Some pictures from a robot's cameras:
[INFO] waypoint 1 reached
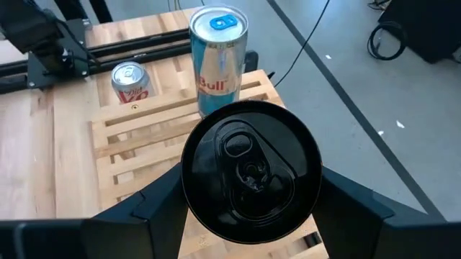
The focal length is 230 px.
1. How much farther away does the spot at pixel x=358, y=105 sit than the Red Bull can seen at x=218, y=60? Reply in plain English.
Compared with the Red Bull can seen at x=218, y=60, the spot at pixel x=358, y=105 is farther from the lens by 1.41 meters.
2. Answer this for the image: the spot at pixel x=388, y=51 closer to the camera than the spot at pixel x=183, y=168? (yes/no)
No
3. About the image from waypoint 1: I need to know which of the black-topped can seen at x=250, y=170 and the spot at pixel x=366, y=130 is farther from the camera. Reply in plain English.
Out of the black-topped can seen at x=250, y=170 and the spot at pixel x=366, y=130, the one further from the camera is the spot at pixel x=366, y=130.
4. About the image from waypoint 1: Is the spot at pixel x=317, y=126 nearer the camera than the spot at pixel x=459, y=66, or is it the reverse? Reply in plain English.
Depth-wise, of the spot at pixel x=317, y=126 and the spot at pixel x=459, y=66, the nearer is the spot at pixel x=317, y=126.
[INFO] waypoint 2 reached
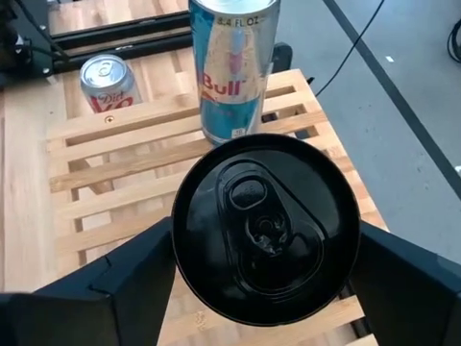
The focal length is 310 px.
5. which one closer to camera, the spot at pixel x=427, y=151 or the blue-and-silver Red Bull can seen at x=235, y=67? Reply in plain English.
Of the spot at pixel x=427, y=151 and the blue-and-silver Red Bull can seen at x=235, y=67, the lower depth value goes to the blue-and-silver Red Bull can seen at x=235, y=67.
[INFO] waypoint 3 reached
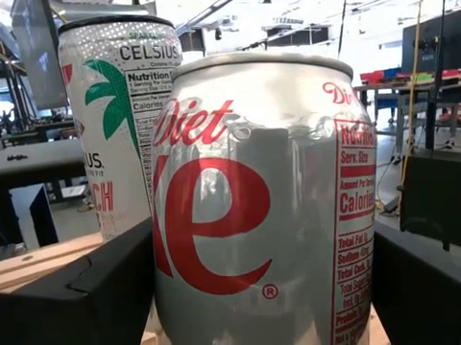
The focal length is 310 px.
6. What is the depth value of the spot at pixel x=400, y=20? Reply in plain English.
The camera is separated from the spot at pixel x=400, y=20 by 4.37 meters.
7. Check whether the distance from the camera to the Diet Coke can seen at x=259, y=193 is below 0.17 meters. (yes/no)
Yes
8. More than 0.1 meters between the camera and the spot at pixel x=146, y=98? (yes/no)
Yes
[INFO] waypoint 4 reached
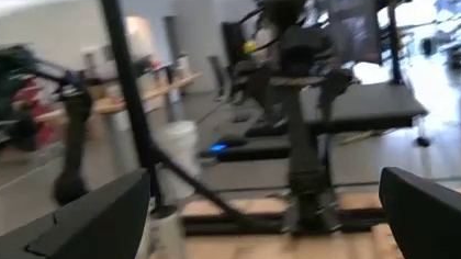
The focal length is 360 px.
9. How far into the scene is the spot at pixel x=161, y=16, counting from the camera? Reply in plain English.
From the lens, the spot at pixel x=161, y=16 is about 5.42 meters away.
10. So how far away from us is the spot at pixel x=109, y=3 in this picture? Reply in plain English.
Relative to the camera, the spot at pixel x=109, y=3 sits at a depth of 0.74 meters.
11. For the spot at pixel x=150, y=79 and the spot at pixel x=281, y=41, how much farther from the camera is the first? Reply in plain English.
The spot at pixel x=150, y=79 is farther from the camera than the spot at pixel x=281, y=41 by 2.48 meters.
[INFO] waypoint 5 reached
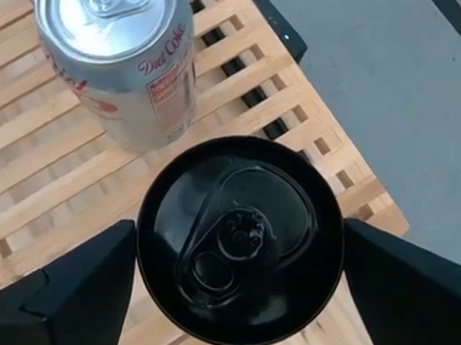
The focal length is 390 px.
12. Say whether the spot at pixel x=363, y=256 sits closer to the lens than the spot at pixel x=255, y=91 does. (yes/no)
Yes
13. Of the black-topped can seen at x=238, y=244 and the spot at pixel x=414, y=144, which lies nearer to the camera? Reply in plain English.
The nearer to the camera, of the black-topped can seen at x=238, y=244 and the spot at pixel x=414, y=144, is the black-topped can seen at x=238, y=244.
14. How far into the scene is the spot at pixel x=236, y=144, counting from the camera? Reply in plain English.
From where the picture was taken, the spot at pixel x=236, y=144 is about 0.11 meters away.
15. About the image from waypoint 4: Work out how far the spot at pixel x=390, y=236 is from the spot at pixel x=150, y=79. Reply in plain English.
The spot at pixel x=390, y=236 and the spot at pixel x=150, y=79 sit about 2.76 meters from each other.
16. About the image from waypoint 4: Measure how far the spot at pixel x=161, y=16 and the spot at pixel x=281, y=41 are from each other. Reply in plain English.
The real-world distance between the spot at pixel x=161, y=16 and the spot at pixel x=281, y=41 is approximately 5.27 meters.
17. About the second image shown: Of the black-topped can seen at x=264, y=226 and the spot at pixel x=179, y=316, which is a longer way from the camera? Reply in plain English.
For the black-topped can seen at x=264, y=226 versus the spot at pixel x=179, y=316, the deeper object is the spot at pixel x=179, y=316.
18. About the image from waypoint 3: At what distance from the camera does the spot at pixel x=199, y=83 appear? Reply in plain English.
The range from the camera to the spot at pixel x=199, y=83 is 0.08 meters.
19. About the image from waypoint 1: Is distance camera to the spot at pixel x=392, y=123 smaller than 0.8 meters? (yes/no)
No
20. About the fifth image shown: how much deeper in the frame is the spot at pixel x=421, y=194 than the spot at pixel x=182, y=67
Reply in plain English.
The camera's distance to the spot at pixel x=421, y=194 is greater than its distance to the spot at pixel x=182, y=67 by 1.15 meters.
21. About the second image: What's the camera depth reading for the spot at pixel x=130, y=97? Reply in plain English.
The distance between the lens and the spot at pixel x=130, y=97 is 0.39 meters.
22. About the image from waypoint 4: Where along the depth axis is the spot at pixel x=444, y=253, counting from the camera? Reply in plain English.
The spot at pixel x=444, y=253 appears at a camera distance of 0.08 meters.
